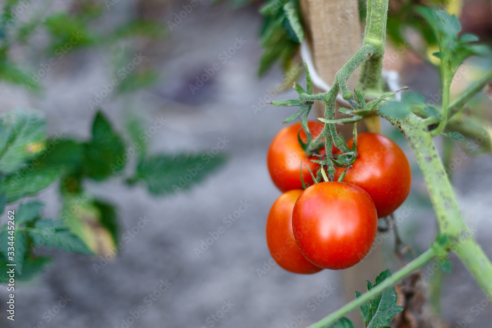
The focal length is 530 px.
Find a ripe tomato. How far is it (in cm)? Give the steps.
Position in the image: (334, 224)
Opposite edges: (329, 182), (339, 268)
Span in the image = √((339 − 329)² + (268 − 182)²) = 87 px
Actual span ≈ 6.0 cm
Distance from the camera = focal length × actual span ÷ span in the image = 530 × 6.0 ÷ 87 = 36.6 cm
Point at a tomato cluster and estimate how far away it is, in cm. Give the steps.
Position in the image: (331, 204)
Opposite edges: (270, 253), (396, 145)
Span in the image = √((396 − 270)² + (253 − 145)²) = 166 px
Actual span ≈ 12.0 cm
Distance from the camera = focal length × actual span ÷ span in the image = 530 × 12.0 ÷ 166 = 38.3 cm
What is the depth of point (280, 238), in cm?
40.9
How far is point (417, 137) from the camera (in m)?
0.356
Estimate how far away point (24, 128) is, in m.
0.529
